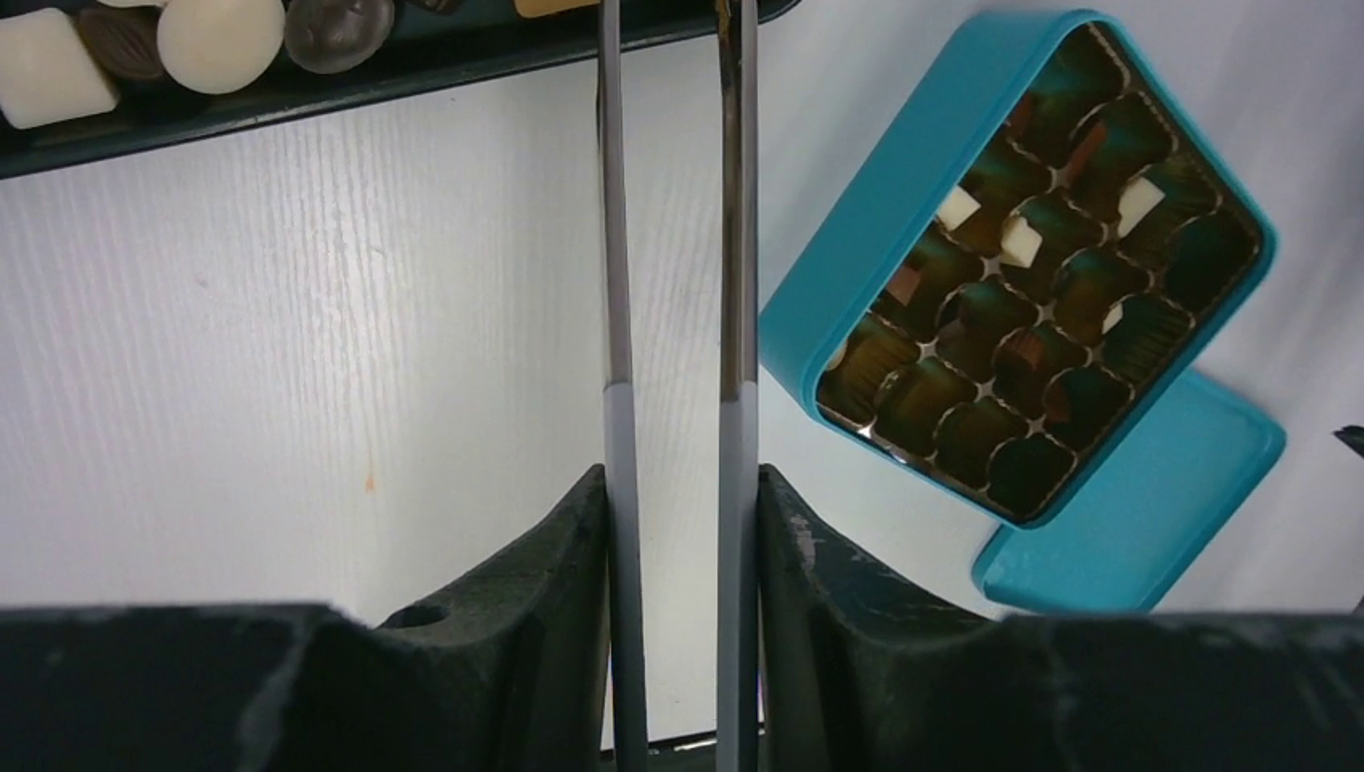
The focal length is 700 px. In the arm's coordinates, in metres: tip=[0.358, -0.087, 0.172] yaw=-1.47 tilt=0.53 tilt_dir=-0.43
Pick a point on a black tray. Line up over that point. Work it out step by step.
Black tray: pixel (480, 44)
Going straight down, the gripper lands at: (576, 281)
Error right in the image: about -0.028 m
Error up in the image: about 0.088 m
Image right, in the arm's axes = (cos(yaw), sin(yaw)) = (cos(-1.47), sin(-1.47)) = (0.101, -0.995)
Image up, in the arm's axes = (-sin(yaw), cos(yaw)) = (0.995, 0.101)
Move = error right * image right + error up * image up = -0.028 * (0.101, -0.995) + 0.088 * (0.995, 0.101) = (0.085, 0.037) m
Goal = tip + move = (0.358, -0.087) + (0.085, 0.037) = (0.443, -0.050) m
Distance to move = sqrt(0.085^2 + 0.037^2) = 0.093 m
Lined up already (within 0.02 m)? 0.093 >= 0.02, so no
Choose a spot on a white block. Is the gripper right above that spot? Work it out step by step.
White block: pixel (53, 84)
Going straight down, the gripper lands at: (576, 281)
Error right in the image: about -0.149 m
Error up in the image: about 0.077 m
Image right, in the arm's axes = (cos(yaw), sin(yaw)) = (cos(-1.47), sin(-1.47)) = (0.101, -0.995)
Image up, in the arm's axes = (-sin(yaw), cos(yaw)) = (0.995, 0.101)
Move = error right * image right + error up * image up = -0.149 * (0.101, -0.995) + 0.077 * (0.995, 0.101) = (0.062, 0.156) m
Goal = tip + move = (0.358, -0.087) + (0.062, 0.156) = (0.420, 0.069) m
Distance to move = sqrt(0.062^2 + 0.156^2) = 0.168 m
Lined up (within 0.02 m)? 0.168 >= 0.02, so no
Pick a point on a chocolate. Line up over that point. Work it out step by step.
Chocolate: pixel (116, 31)
Going straight down, the gripper lands at: (576, 281)
Error right in the image: about -0.130 m
Error up in the image: about 0.092 m
Image right, in the arm's axes = (cos(yaw), sin(yaw)) = (cos(-1.47), sin(-1.47)) = (0.101, -0.995)
Image up, in the arm's axes = (-sin(yaw), cos(yaw)) = (0.995, 0.101)
Move = error right * image right + error up * image up = -0.130 * (0.101, -0.995) + 0.092 * (0.995, 0.101) = (0.078, 0.139) m
Goal = tip + move = (0.358, -0.087) + (0.078, 0.139) = (0.436, 0.052) m
Distance to move = sqrt(0.078^2 + 0.139^2) = 0.159 m
Lined up already (within 0.02 m)? 0.159 >= 0.02, so no
